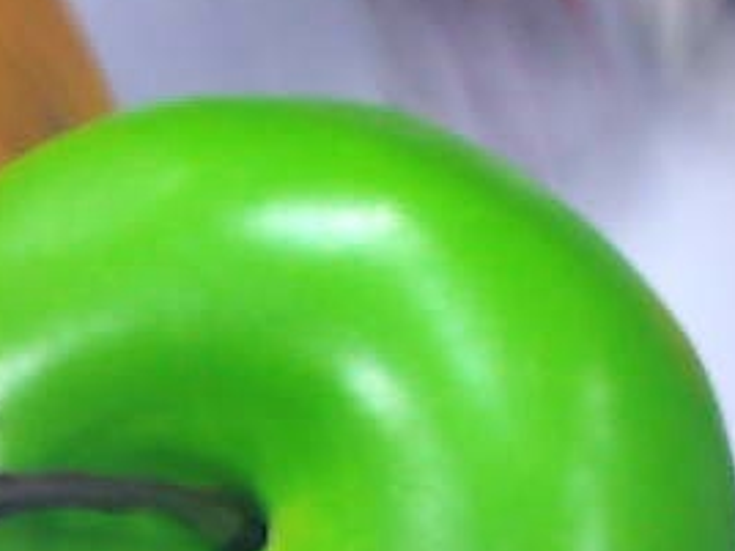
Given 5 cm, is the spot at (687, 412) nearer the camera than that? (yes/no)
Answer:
no
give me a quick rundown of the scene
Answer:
A shiny green apple-like object with a dark stem fills most of the view. Part of something orange-brown shows at the top left, and the background is a blurry pale grey-purple.
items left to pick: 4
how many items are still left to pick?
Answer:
There are 4 items left to pick.
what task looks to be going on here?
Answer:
Can't tell for sure, the view is too close up to show any clear task.
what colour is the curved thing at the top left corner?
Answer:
orange-brown
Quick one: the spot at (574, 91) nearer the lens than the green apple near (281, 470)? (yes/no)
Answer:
no
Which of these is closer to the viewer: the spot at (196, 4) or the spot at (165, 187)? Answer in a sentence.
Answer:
The spot at (165, 187) is the nearer one.
